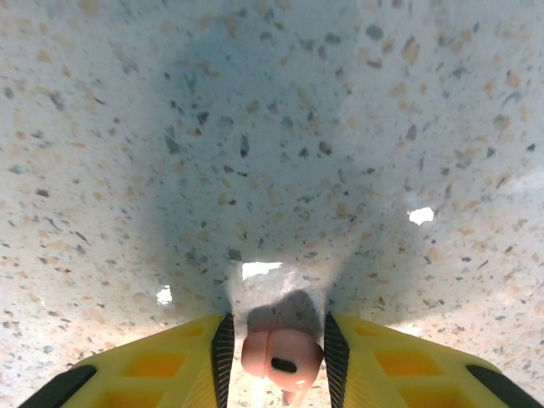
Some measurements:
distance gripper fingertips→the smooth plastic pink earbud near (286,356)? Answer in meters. approx. 0.008 meters
